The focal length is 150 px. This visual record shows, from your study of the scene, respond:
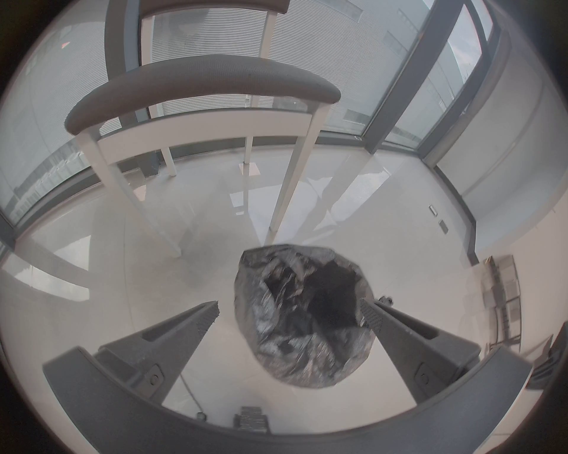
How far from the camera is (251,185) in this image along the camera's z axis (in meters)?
0.620

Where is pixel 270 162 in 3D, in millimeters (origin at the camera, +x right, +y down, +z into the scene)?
(-65, -322, 719)

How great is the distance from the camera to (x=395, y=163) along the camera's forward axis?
1.185 m

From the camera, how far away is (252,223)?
53.7cm

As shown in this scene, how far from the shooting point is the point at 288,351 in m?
0.172

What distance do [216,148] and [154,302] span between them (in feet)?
2.237

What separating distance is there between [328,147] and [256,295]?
102.7 cm

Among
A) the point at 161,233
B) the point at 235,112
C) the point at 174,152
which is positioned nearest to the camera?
the point at 235,112

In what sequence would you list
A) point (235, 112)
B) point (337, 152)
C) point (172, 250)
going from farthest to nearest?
1. point (337, 152)
2. point (172, 250)
3. point (235, 112)

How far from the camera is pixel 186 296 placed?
1.216 feet

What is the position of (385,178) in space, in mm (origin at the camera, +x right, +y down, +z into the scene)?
(748, -368, 969)

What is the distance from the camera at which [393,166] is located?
1130 mm

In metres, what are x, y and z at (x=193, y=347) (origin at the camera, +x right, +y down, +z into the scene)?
(-0.051, 0.067, 0.064)

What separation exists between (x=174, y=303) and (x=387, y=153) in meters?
1.877

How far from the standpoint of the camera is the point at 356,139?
3.281ft

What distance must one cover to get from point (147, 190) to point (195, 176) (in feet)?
0.708

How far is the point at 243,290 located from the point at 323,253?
14.3 centimetres

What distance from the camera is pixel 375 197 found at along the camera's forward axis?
801mm

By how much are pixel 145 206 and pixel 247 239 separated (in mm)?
423

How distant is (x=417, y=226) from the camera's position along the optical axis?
31.48 inches

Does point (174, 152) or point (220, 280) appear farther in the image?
point (174, 152)

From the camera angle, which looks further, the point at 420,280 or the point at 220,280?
the point at 420,280

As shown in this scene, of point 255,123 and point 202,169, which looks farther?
point 202,169
